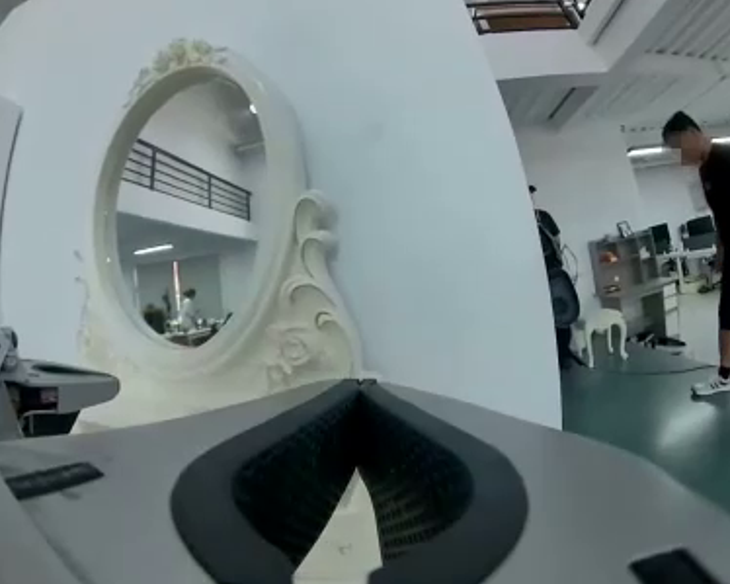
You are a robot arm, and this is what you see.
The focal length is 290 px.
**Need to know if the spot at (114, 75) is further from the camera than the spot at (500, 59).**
no

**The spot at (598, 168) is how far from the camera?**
Approximately 2.80 metres.

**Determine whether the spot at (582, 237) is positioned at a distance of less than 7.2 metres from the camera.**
yes

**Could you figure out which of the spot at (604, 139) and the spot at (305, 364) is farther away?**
The spot at (604, 139), I'd say.

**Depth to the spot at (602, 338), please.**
2.36 metres.

